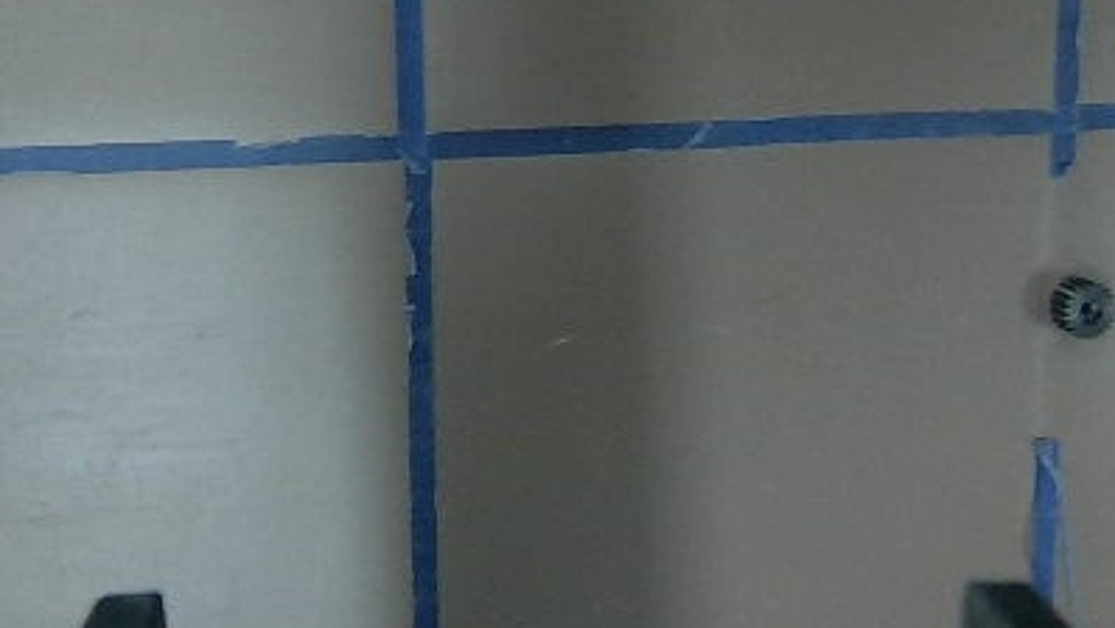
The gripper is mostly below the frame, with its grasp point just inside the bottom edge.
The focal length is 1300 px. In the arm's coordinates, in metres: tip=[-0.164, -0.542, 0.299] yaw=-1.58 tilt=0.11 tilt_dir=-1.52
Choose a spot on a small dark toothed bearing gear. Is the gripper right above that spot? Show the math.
Small dark toothed bearing gear: pixel (1079, 298)
Spot straight below the gripper: (398, 228)
Error right in the image ≈ 0.255 m
Error up in the image ≈ -0.034 m
Image right, in the arm's axes = (cos(yaw), sin(yaw)) = (cos(-1.58), sin(-1.58)) = (-0.009, -1.000)
Image up, in the arm's axes = (-sin(yaw), cos(yaw)) = (1.000, -0.009)
Move = error right * image right + error up * image up = 0.255 * (-0.009, -1.000) + (-0.034) * (1.000, -0.009) = (-0.036, -0.255) m
New position = tip + move = (-0.164, -0.542) + (-0.036, -0.255) = (-0.200, -0.797) m
Distance to move = sqrt((-0.036)^2 + (-0.255)^2) = 0.258 m
Lined up (within 0.02 m)? 0.258 >= 0.02, so no
